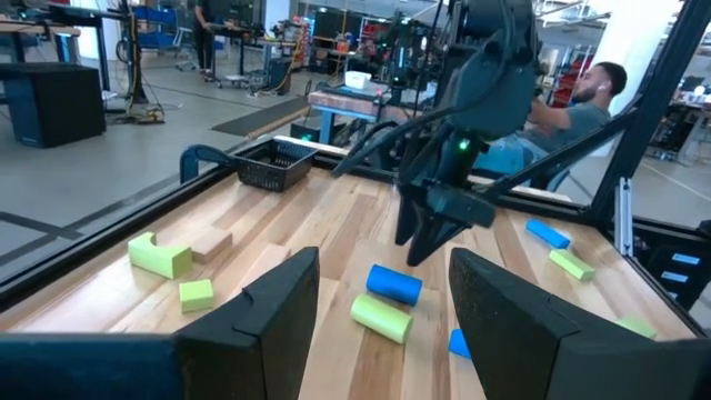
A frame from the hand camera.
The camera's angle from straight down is 67 deg.
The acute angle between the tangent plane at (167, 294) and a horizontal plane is 0 deg.
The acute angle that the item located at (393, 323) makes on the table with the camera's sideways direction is 32 deg.
